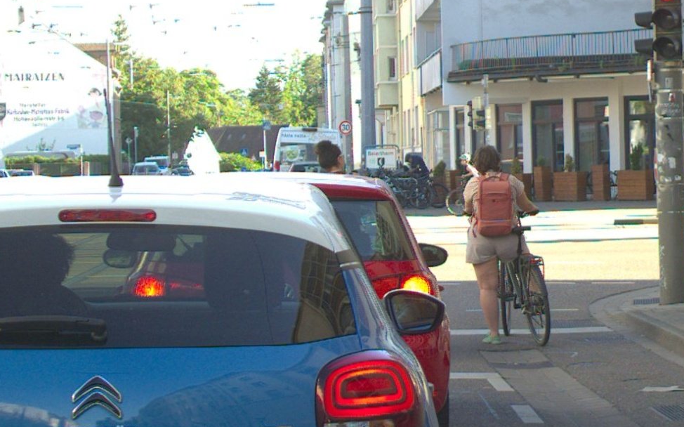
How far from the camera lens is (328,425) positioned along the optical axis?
5.66 metres

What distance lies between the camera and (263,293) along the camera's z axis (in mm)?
5739

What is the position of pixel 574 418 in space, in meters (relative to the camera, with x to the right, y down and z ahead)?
(1.43, 1.25, 14.76)

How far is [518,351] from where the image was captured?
781 inches

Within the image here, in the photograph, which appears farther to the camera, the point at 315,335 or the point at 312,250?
the point at 312,250

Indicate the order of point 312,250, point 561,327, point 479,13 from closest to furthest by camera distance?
point 312,250, point 561,327, point 479,13

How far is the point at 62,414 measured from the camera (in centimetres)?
564

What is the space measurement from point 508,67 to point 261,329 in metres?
68.4

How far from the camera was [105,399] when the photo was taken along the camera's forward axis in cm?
569

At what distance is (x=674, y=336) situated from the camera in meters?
20.1

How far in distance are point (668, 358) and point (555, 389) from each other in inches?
81.9

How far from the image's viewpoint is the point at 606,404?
1554 cm

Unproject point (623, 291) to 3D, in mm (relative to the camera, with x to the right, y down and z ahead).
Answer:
(3119, 853, 26589)

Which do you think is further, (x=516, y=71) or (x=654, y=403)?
(x=516, y=71)

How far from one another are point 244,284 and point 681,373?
1172cm

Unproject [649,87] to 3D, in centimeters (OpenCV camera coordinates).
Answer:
(899, -365, 6993)

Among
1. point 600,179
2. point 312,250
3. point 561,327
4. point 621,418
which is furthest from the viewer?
point 600,179

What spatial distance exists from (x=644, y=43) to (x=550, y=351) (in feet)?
180

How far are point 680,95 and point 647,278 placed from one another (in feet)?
136

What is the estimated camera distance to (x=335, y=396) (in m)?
5.74

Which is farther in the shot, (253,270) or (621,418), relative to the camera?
(621,418)

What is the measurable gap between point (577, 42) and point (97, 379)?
68805mm

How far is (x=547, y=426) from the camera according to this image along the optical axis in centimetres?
1419
